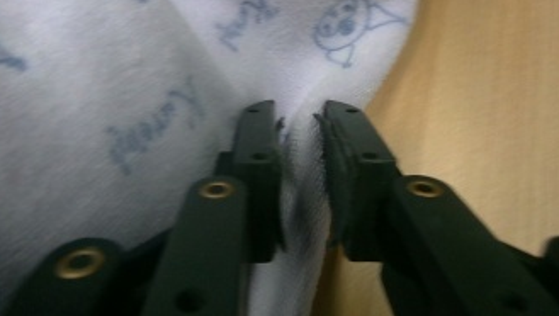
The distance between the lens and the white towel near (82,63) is 93 millimeters.
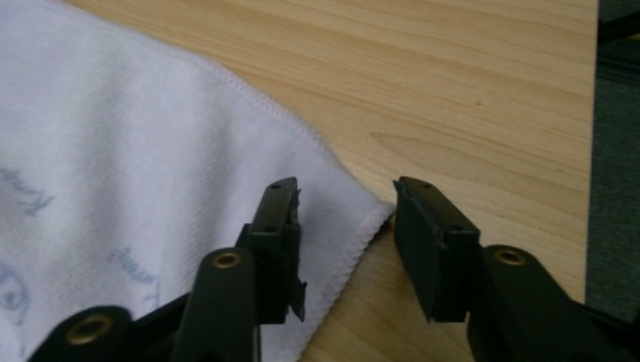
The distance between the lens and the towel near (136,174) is 123 millimeters.
